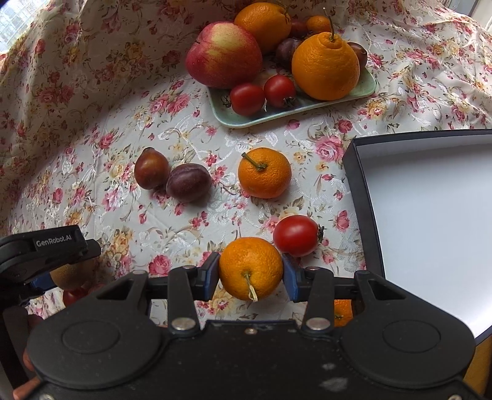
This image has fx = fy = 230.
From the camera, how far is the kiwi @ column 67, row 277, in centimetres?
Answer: Somewhere near 17 centimetres.
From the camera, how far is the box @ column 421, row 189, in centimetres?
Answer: Somewhere near 18 centimetres.
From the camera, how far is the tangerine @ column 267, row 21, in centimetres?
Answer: Somewhere near 19 centimetres.
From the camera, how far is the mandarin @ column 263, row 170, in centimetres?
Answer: Somewhere near 17 centimetres.
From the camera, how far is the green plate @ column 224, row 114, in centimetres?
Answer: Somewhere near 22 centimetres.
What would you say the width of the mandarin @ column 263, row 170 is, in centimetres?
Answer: That'd be about 4 centimetres.
